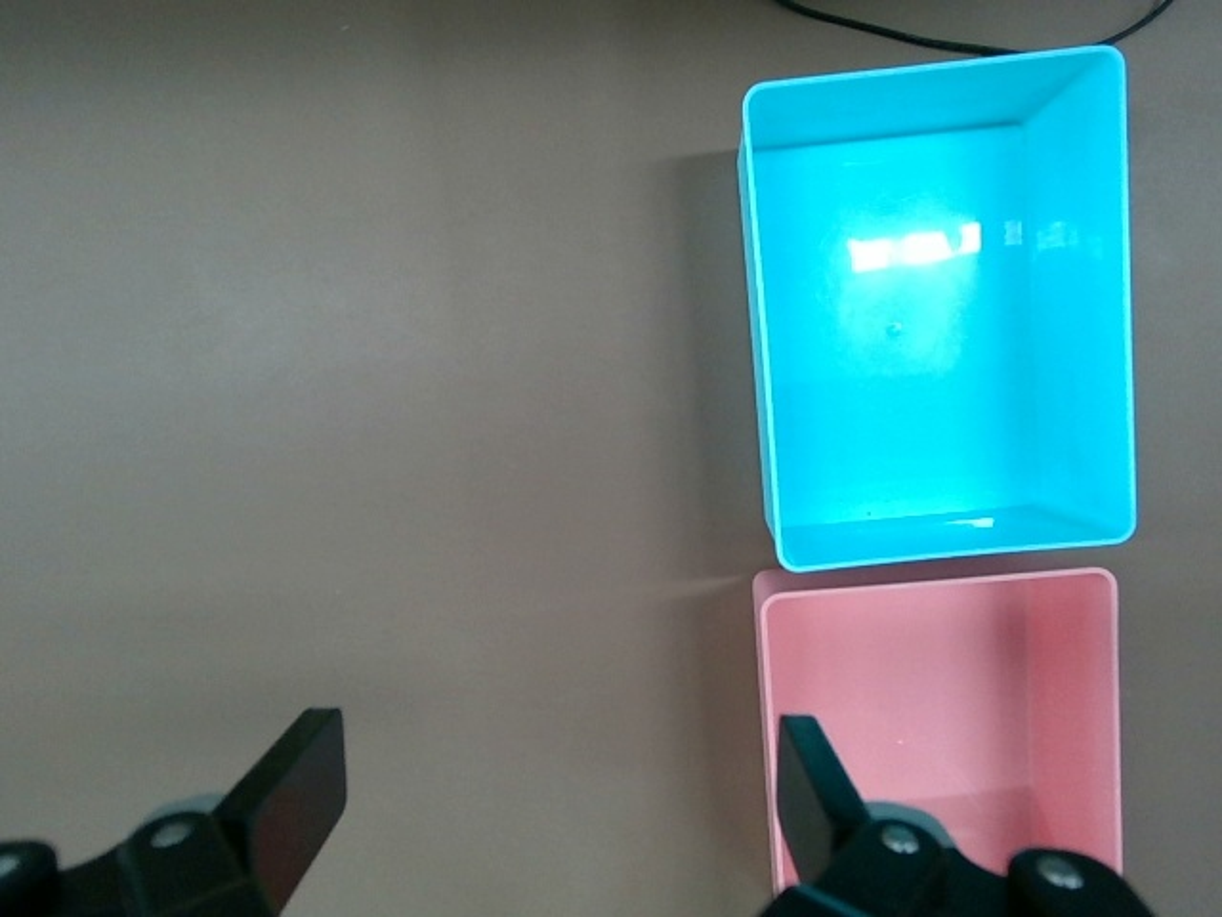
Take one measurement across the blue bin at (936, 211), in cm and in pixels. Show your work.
Physical size ≈ 24.3 cm
Opposite edges: (752, 324), (1129, 295)
Apparent size = √((1129 - 752)² + (324 - 295)²) = 378 px
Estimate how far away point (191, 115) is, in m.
0.58
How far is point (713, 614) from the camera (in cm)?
60.3
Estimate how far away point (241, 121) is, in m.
0.58
